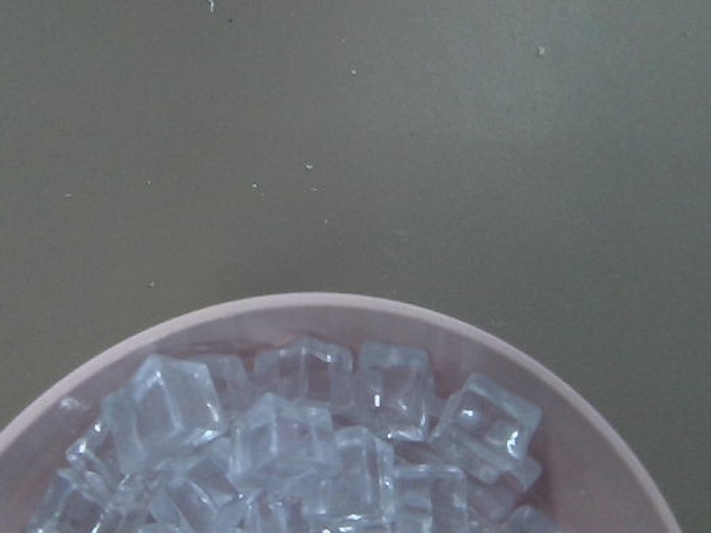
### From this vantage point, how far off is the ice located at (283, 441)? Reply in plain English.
It's roughly 176 mm from the lens.

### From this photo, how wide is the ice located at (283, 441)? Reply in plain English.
roughly 30 mm

